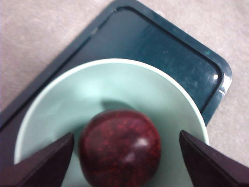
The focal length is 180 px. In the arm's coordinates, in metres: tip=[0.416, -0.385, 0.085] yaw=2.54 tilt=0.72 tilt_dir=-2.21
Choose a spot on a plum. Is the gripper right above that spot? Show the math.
Plum: pixel (121, 149)
Going straight down, the gripper lands at: (128, 136)
Error right in the picture ~ -0.004 m
Error up in the picture ~ -0.010 m
Picture right, in the arm's axes = (cos(yaw), sin(yaw)) = (cos(2.54), sin(2.54)) = (-0.824, 0.566)
Picture up, in the arm's axes = (-sin(yaw), cos(yaw)) = (-0.566, -0.824)
Move = error right * picture right + error up * picture up = -0.004 * (-0.824, 0.566) + (-0.010) * (-0.566, -0.824) = (0.009, 0.006) m
Target = tip + move = (0.416, -0.385) + (0.009, 0.006) = (0.425, -0.379) m
Distance to move = sqrt(0.009**2 + 0.006**2) = 0.011 m
Lined up (within 0.02 m)? 0.011 < 0.02, so yes
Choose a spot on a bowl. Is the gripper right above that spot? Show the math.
Bowl: pixel (58, 105)
Going straight down, the gripper lands at: (128, 136)
Error right in the picture ~ -0.051 m
Error up in the picture ~ 0.023 m
Picture right, in the arm's axes = (cos(yaw), sin(yaw)) = (cos(2.54), sin(2.54)) = (-0.824, 0.566)
Picture up, in the arm's axes = (-sin(yaw), cos(yaw)) = (-0.566, -0.824)
Move = error right * picture right + error up * picture up = -0.051 * (-0.824, 0.566) + 0.023 * (-0.566, -0.824) = (0.029, -0.048) m
Target = tip + move = (0.416, -0.385) + (0.029, -0.048) = (0.445, -0.433) m
Distance to move = sqrt(0.029**2 + (-0.048)**2) = 0.056 m
Lined up (within 0.02 m)? 0.056 >= 0.02, so no
